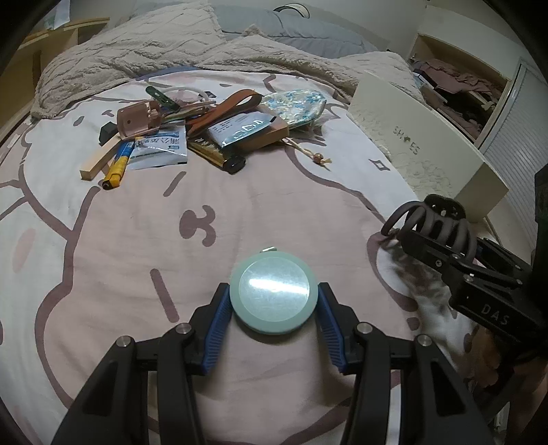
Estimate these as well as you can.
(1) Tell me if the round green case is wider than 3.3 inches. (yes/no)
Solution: no
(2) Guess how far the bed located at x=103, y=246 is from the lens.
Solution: 4.6 inches
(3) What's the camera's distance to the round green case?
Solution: 4.2 inches
